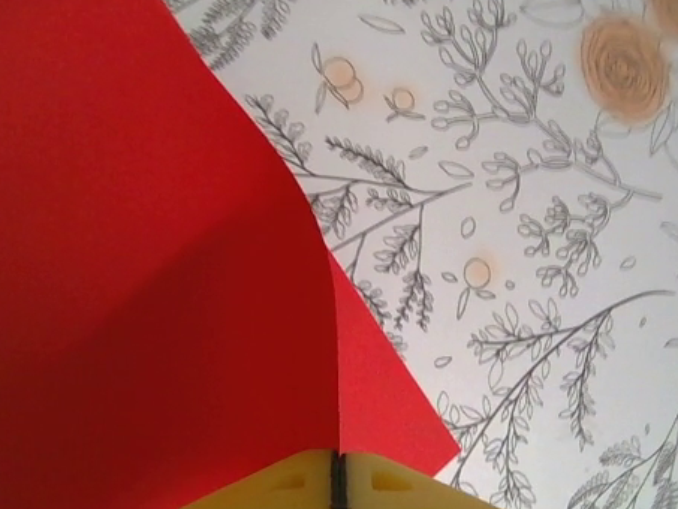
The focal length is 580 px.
Measured from the camera, the farther of the point at (454, 127) and the point at (222, 418) is the point at (454, 127).
The extra depth of the point at (443, 223) over the point at (273, 442) is 3 centimetres.
